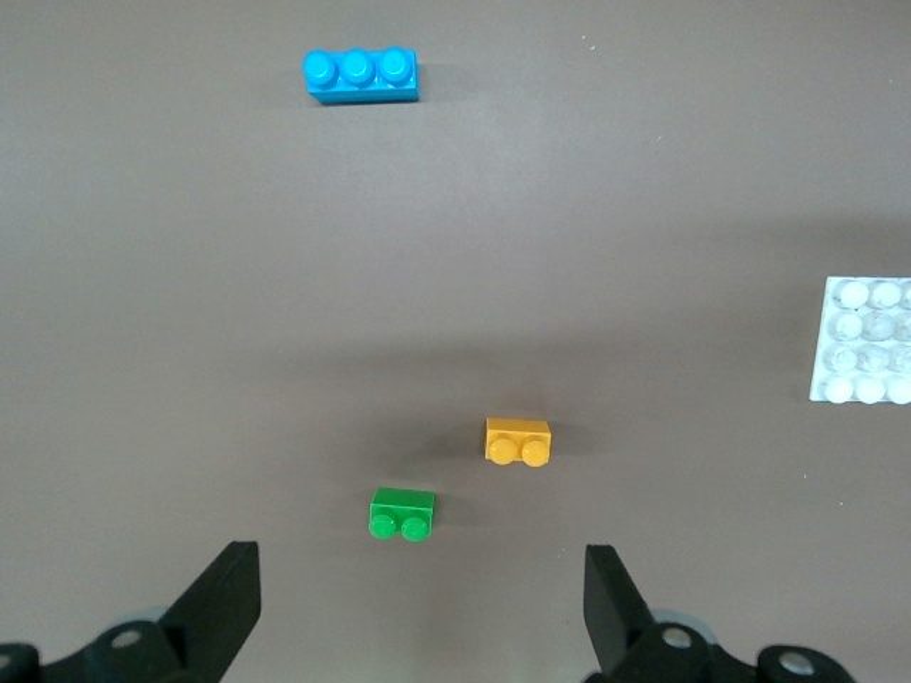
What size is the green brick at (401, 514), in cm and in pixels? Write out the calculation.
True size: about 6.3 cm
Edge pixels: (370, 512), (432, 517)
Size in the image = sqrt((432 - 370)^2 + (517 - 512)^2) = 62 px
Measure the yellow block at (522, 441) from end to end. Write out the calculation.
True size: about 6.1 cm
Edge pixels: (485, 440), (549, 443)
Size in the image = sqrt((549 - 485)^2 + (443 - 440)^2) = 64 px
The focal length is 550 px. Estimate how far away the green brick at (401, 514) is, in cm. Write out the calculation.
Depth = focal length * true size / size in the image = 550 * 6.3 / 62 = 55.9 cm
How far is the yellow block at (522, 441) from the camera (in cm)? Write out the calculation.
Depth = focal length * true size / size in the image = 550 * 6.1 / 64 = 52.4 cm
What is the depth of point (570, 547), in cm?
60.0
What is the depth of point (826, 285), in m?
0.54
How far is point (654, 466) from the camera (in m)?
0.58
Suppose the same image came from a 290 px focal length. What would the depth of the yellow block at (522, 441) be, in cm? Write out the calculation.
Depth = focal length * true size / size in the image = 290 * 6.1 / 64 = 27.6 cm
